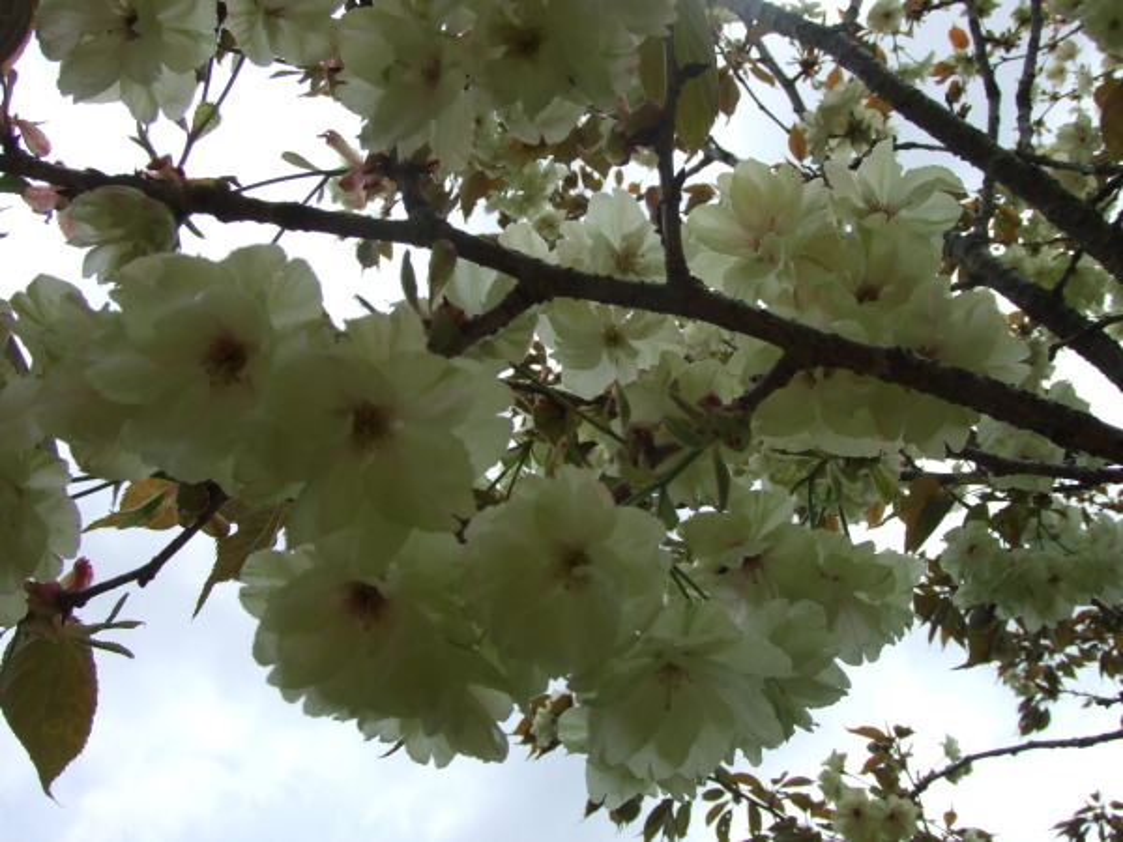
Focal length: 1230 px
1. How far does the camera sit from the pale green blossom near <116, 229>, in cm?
The depth is 32.3 cm.
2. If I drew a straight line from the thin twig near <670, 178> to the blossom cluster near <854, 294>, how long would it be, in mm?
Around 67 mm.
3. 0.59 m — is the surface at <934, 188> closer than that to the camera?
yep
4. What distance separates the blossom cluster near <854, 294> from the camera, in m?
Looks like 0.343 m.
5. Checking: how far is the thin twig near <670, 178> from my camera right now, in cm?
About 31.4 cm.
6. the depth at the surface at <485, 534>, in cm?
27.7 cm.
